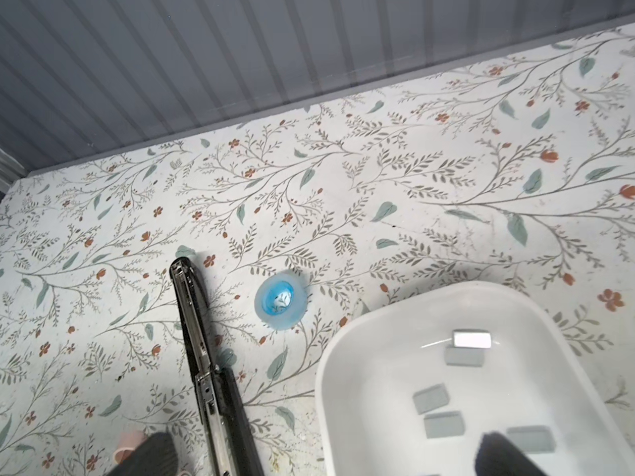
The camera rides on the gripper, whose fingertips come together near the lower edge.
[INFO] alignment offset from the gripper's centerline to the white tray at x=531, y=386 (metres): 0.155 right; 0.106 down
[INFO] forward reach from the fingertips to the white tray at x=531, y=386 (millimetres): 122
